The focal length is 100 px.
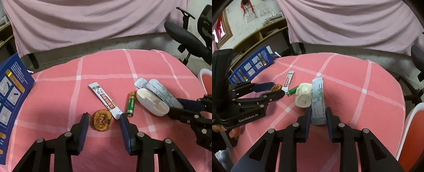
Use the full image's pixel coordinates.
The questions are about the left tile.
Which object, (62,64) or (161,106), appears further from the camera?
(62,64)

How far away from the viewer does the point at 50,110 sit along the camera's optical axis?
124mm

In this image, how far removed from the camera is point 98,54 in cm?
22.2

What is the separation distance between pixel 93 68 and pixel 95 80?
0.033m

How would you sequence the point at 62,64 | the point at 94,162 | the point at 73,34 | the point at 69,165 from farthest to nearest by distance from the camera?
1. the point at 73,34
2. the point at 62,64
3. the point at 94,162
4. the point at 69,165

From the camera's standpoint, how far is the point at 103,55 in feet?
0.719

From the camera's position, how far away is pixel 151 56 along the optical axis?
8.63 inches

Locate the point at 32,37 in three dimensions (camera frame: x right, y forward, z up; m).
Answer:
(-0.680, 0.616, 0.466)

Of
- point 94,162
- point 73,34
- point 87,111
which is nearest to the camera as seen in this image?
point 94,162

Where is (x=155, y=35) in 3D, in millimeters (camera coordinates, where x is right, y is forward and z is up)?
(571, 894, 583)

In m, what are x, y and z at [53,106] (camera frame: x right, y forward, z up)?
(-0.080, 0.129, -0.031)

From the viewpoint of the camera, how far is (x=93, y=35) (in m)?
0.796

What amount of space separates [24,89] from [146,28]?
3.427ft

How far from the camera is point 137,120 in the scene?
117mm

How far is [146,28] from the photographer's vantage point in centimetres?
78.1

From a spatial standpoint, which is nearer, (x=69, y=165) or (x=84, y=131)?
(x=69, y=165)

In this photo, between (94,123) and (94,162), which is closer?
(94,162)

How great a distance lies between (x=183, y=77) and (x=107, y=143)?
0.725 ft

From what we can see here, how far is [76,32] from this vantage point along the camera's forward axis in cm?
74.2

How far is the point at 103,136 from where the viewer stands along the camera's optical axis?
0.103 m

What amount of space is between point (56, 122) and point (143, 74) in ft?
0.555

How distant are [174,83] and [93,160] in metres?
0.196

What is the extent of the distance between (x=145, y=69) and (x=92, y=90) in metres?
0.118
